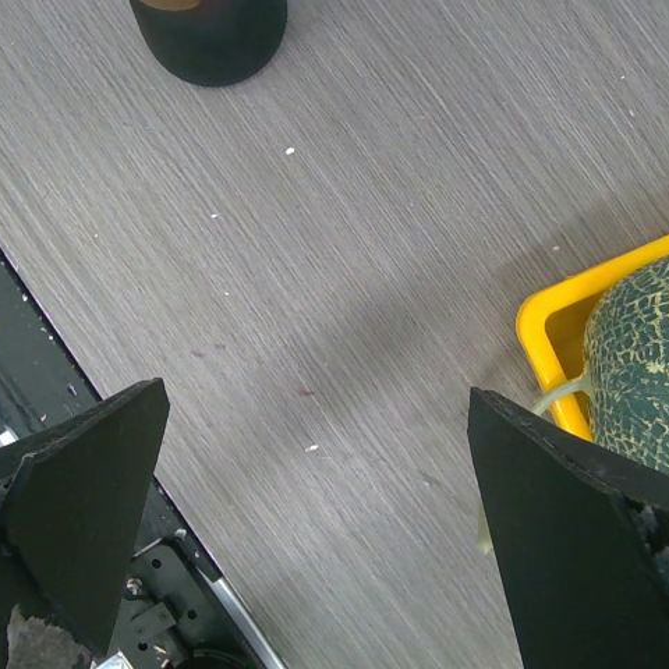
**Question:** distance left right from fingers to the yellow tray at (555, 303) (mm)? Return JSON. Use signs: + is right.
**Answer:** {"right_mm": 118}

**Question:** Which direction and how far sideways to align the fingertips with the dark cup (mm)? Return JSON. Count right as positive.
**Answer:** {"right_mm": -58}

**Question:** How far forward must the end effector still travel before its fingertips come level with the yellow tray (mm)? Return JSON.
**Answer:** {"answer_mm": 105}

